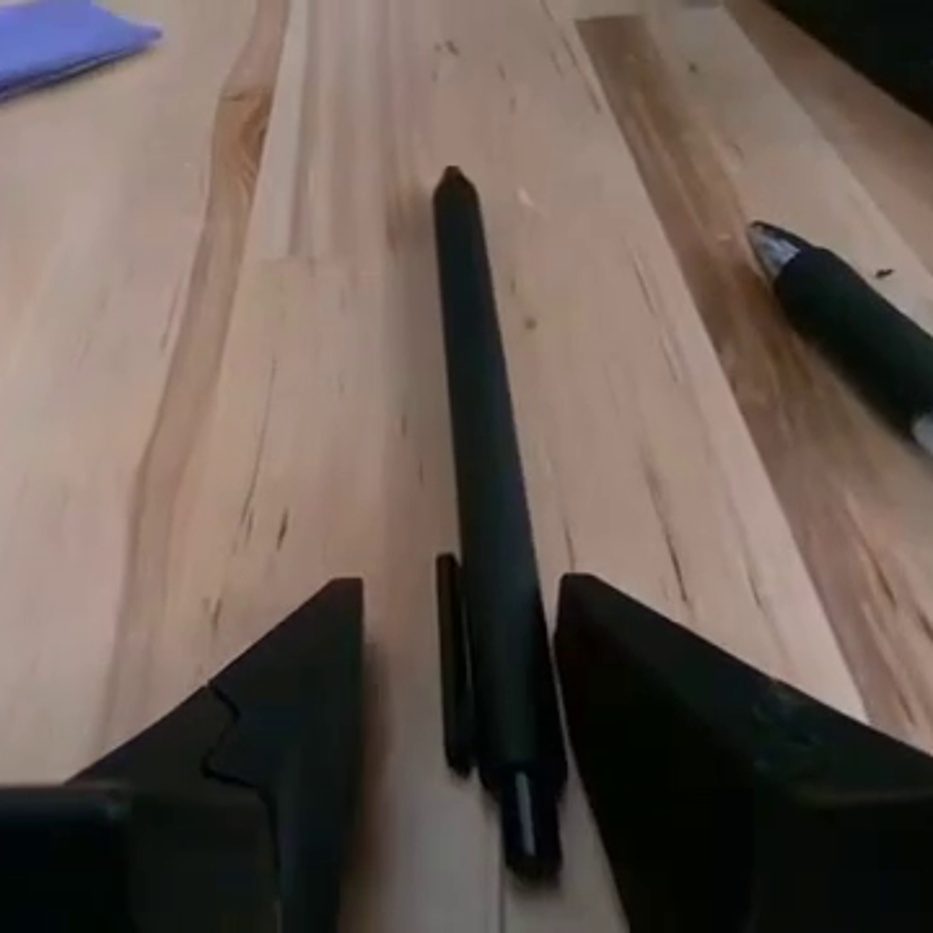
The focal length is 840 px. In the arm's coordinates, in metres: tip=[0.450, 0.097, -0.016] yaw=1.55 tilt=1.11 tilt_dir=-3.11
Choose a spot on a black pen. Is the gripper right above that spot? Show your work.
Black pen: at (491, 542)
Where the gripper would land: (481, 609)
Offset right in the image ≈ 0.002 m
Offset up in the image ≈ 0.009 m
Image right, in the arm's axes = (cos(yaw), sin(yaw)) = (cos(1.55), sin(1.55)) = (0.021, 1.000)
Image up, in the arm's axes = (-sin(yaw), cos(yaw)) = (-1.000, 0.021)
Move = offset right × image right + offset up × image up = 0.002 × (0.021, 1.000) + 0.009 × (-1.000, 0.021) = (-0.009, 0.002) m
Target = tip + move = (0.450, 0.097) + (-0.009, 0.002) = (0.441, 0.099) m
Distance to move = √((-0.009)² + 0.002²) = 0.009 m
Lined up (within 0.02 m)? 0.009 < 0.02, so yes
